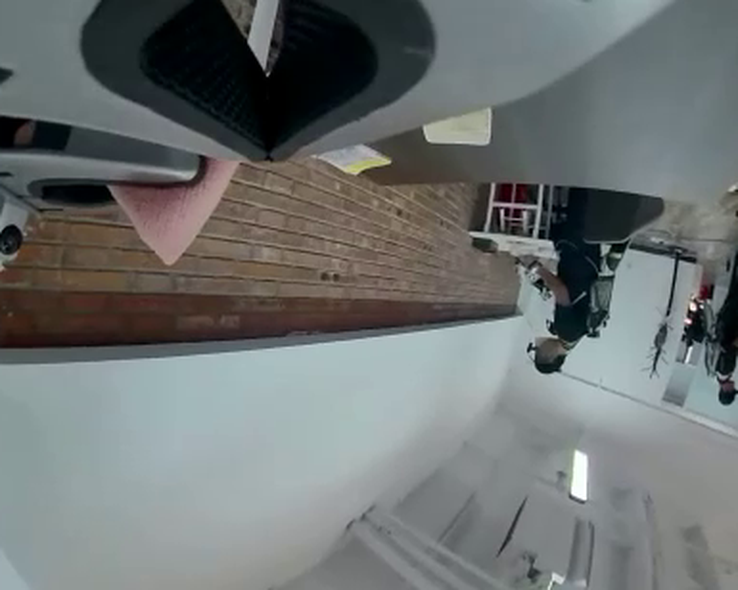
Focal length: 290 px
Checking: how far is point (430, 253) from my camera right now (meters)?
About 1.89 m.
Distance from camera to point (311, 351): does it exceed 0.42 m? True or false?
True.
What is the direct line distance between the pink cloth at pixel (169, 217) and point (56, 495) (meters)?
About 0.88 m.
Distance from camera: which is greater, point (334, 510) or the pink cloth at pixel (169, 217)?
Point (334, 510).
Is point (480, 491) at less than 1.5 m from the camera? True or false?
False.
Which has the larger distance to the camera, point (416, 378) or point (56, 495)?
Point (416, 378).
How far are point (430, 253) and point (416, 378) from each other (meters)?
About 0.77 m.
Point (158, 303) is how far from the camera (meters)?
About 0.64 m.
